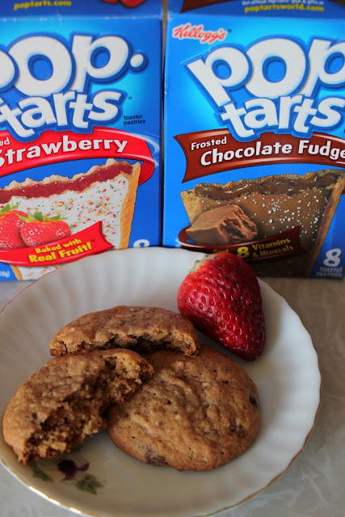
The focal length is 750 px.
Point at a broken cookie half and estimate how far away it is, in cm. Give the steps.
Pixel: (128, 331)
Edge pixels: (52, 339), (194, 328)
Size in pixels = √((194 - 52)² + (339 - 328)²) = 142 px
Actual size ≈ 6.1 cm
Distance = focal length × actual size / size in pixels = 750 × 6.1 / 142 = 32.2 cm
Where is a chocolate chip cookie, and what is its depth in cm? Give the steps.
Pixel: (188, 413)
Edge pixels: (109, 434), (256, 393)
Size in pixels = √((256 - 109)² + (434 - 393)²) = 153 px
Actual size ≈ 6.2 cm
Distance = focal length × actual size / size in pixels = 750 × 6.2 / 153 = 30.4 cm
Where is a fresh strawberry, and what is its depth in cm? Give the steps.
Pixel: (225, 304)
Edge pixels: (201, 260), (256, 357)
Size in pixels = √((256 - 201)² + (357 - 260)²) = 112 px
Actual size ≈ 5.0 cm
Distance = focal length × actual size / size in pixels = 750 × 5.0 / 112 = 33.5 cm
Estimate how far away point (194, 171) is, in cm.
35.8
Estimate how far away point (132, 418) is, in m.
0.305
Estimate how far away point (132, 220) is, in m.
0.376
